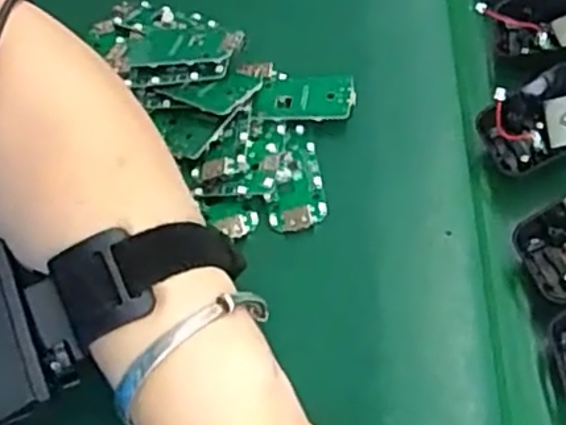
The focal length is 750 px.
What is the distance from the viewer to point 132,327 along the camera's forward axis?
0.277 m

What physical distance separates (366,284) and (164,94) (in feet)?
0.500

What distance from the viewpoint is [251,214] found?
1.241 ft

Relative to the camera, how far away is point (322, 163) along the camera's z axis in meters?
0.390

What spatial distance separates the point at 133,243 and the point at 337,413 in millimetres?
114

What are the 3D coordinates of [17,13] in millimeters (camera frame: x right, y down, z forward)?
(-108, -82, 319)

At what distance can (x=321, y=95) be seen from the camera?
39.9 centimetres

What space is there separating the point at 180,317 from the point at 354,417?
0.094 meters

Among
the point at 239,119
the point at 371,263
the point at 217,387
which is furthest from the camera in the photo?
the point at 239,119

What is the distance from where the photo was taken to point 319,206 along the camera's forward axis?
0.370m

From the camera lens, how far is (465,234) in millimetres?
354

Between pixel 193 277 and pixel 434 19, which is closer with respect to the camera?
pixel 193 277

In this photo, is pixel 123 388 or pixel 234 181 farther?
pixel 234 181

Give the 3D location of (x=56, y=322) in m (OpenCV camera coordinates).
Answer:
(-0.085, 0.042, 0.299)

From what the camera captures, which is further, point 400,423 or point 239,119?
point 239,119

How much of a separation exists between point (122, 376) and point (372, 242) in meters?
0.136

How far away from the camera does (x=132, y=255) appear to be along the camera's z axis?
0.283 metres

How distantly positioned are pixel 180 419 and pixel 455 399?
0.121 m

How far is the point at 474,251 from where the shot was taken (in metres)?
0.350

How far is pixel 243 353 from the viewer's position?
10.90 inches

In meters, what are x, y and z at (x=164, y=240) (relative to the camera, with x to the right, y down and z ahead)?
(-0.044, 0.010, 0.288)

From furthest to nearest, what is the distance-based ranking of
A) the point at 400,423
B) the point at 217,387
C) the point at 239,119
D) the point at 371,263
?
the point at 239,119 → the point at 371,263 → the point at 400,423 → the point at 217,387

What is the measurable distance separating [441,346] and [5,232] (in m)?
0.189
